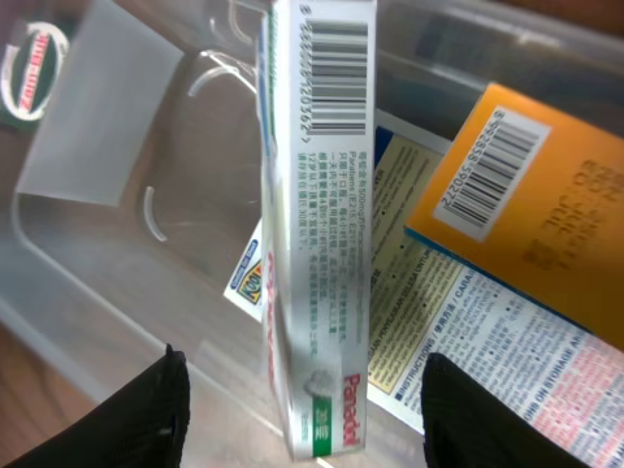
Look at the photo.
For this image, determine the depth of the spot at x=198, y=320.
0.220m
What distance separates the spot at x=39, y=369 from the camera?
0.256m
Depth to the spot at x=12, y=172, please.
0.267m
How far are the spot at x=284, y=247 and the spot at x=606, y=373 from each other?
0.113m
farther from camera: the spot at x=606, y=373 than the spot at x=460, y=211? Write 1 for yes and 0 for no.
1
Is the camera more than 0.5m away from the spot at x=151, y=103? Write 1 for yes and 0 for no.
0
